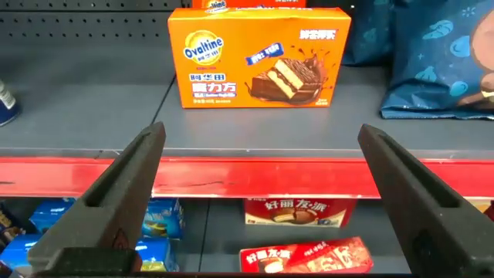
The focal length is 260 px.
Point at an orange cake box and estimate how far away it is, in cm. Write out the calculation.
Location: (258, 55)
Edge pixels: (174, 58), (341, 56)
Size in pixels = √((341 - 174)² + (58 - 56)²) = 167 px
Real size ≈ 18.1 cm
Distance from the camera = focal length × real size / size in pixels = 260 × 18.1 / 167 = 28.2 cm
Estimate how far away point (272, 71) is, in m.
0.286
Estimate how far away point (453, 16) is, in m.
0.255
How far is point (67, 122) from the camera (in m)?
0.285
